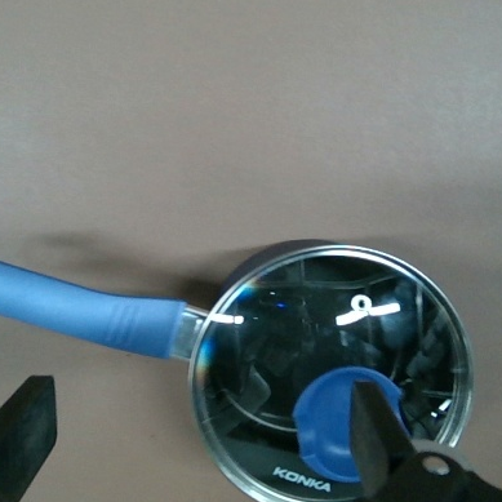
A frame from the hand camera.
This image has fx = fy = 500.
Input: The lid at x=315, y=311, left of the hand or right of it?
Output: right
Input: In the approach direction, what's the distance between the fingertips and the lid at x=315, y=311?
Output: 0.165 m
